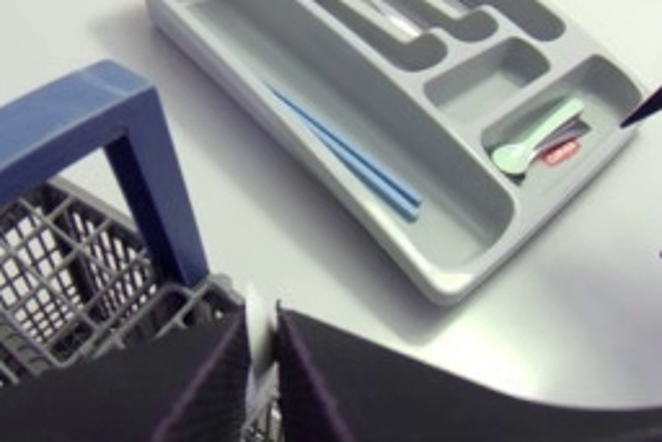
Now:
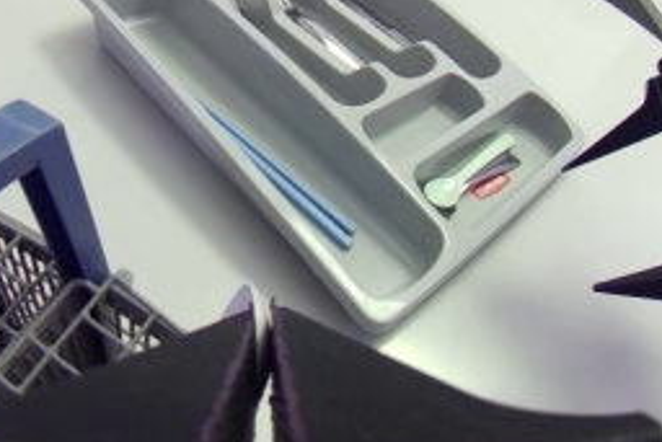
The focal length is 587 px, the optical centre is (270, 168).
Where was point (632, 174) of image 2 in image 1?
out of view
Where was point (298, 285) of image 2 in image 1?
[365, 261]
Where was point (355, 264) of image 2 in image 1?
[422, 235]
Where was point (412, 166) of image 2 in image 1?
[478, 132]
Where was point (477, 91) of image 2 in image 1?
[541, 55]
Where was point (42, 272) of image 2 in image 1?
moved
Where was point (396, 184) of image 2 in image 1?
[463, 151]
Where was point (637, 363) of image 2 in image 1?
out of view
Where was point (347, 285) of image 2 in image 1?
[414, 257]
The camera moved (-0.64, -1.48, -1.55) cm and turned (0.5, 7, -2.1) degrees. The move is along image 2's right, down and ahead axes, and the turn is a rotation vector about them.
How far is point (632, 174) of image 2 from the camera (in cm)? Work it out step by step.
Same point in image 1: out of view, so can't triangulate
Depth by eye ≈ 48.2 cm
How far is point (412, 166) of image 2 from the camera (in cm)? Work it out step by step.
Same point in image 1: (478, 132)
Lens distortion: too large to triangulate
Depth by eye ≈ 38.1 cm
